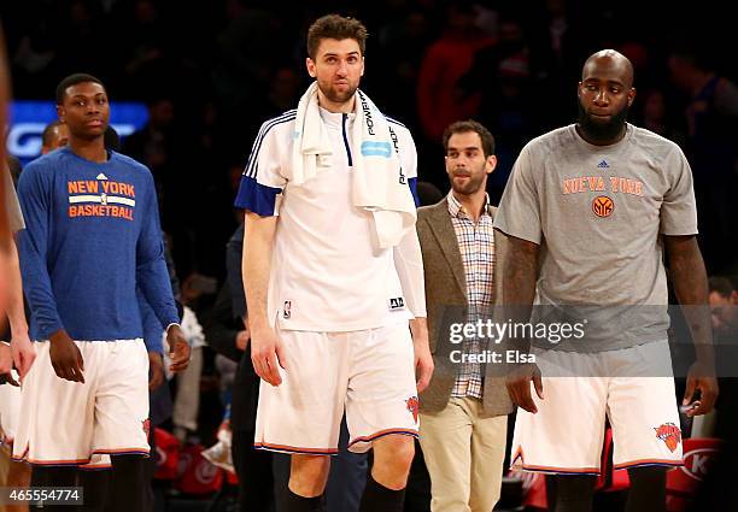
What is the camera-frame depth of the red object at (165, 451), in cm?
1635.9
